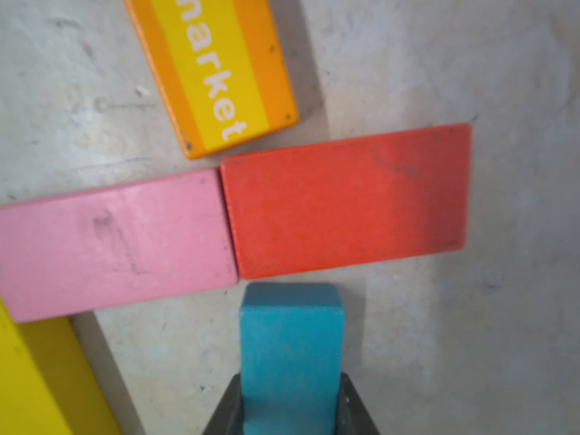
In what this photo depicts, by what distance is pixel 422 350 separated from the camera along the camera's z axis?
92 millimetres

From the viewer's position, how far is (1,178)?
0.075m

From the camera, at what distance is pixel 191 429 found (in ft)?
0.322

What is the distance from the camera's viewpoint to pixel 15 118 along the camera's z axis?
71 millimetres

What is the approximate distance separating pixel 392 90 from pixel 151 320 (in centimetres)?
9.7

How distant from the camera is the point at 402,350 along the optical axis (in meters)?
0.092

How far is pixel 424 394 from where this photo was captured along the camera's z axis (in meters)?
0.097

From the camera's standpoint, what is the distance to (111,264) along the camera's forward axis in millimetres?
68

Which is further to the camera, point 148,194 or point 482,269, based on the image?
point 482,269

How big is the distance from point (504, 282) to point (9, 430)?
0.538 feet

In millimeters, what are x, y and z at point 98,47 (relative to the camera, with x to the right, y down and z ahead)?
(-48, -40, 68)

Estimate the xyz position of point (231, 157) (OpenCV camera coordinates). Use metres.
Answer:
(-0.014, -0.013, 0.063)

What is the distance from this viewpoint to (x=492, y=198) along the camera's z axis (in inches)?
3.14

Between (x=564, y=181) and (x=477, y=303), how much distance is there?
0.140 feet

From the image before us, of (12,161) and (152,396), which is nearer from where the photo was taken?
(12,161)

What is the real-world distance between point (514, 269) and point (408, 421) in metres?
0.065

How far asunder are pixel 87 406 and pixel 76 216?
65 mm

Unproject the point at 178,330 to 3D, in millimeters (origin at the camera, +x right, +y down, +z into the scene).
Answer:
(-37, 35, 88)

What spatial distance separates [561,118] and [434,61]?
0.133ft

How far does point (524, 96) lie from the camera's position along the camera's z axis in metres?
0.073
